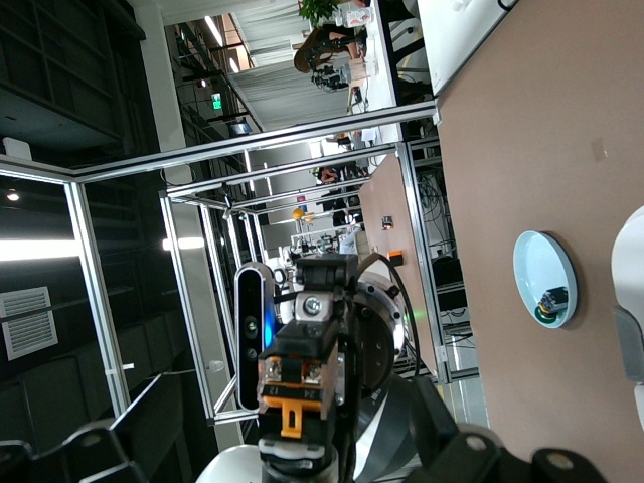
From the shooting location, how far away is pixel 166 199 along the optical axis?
1.97 m

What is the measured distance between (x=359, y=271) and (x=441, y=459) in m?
0.26

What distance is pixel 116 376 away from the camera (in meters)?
1.25

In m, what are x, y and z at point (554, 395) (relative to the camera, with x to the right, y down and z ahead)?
(0.483, 0.321, 0.809)

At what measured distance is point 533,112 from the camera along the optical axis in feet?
2.27

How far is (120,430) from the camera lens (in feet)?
0.37

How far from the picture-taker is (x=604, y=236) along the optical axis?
570 mm

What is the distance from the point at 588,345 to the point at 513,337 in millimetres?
309

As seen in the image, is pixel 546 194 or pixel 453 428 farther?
pixel 546 194

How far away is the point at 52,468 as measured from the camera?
10.1cm

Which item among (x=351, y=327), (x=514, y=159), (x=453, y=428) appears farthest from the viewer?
(x=514, y=159)

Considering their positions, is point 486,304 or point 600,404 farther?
point 486,304

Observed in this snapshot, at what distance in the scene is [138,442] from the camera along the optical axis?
116mm

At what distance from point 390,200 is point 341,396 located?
221.5cm

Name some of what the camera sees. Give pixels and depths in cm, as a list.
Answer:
- switch [300,386]: 21.3 cm

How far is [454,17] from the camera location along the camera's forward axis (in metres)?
0.95

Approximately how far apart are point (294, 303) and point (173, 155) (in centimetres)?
114.3

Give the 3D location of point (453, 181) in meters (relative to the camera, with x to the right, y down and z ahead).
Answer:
(0.393, -0.188, 1.187)
